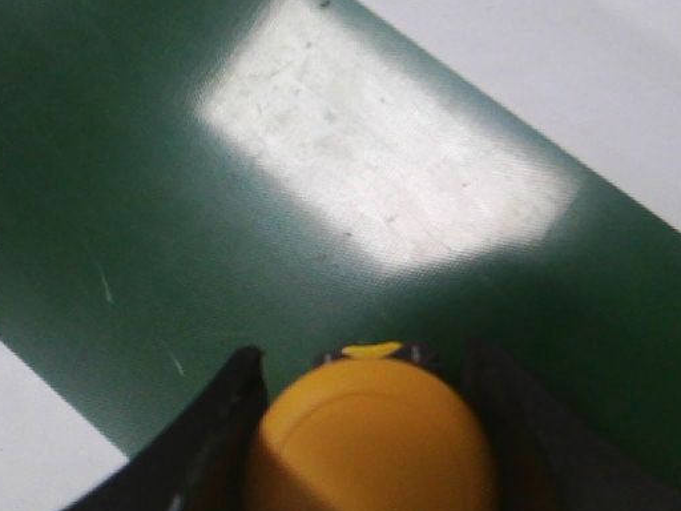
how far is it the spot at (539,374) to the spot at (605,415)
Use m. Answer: 0.019 m.
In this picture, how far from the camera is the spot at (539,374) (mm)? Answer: 178 mm.
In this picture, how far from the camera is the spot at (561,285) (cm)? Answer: 17.8 cm.
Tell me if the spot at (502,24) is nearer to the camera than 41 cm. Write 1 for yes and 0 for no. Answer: 1
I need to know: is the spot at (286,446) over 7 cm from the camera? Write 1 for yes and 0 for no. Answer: 1
